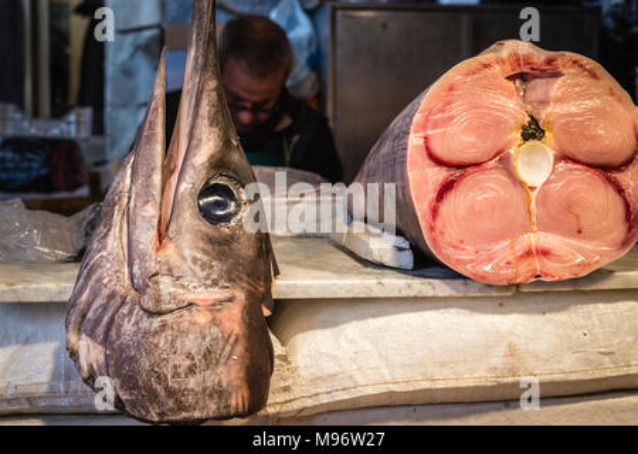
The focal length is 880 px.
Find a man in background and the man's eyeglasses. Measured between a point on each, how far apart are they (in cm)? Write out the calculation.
Man in background: pixel (270, 101), depth ≈ 210.6 cm
Man's eyeglasses: pixel (251, 105), depth ≈ 208.4 cm
Gap in the image plane ≈ 4.5 cm
Depth gap = 210.6 - 208.4 = 2.2 cm
Distance = √(gap in the image plane² + depth gap²) = √(4.5² + 2.2²) = 5.0 cm
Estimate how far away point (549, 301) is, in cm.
133.4
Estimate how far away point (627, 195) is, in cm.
130.3
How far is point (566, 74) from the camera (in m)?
1.30
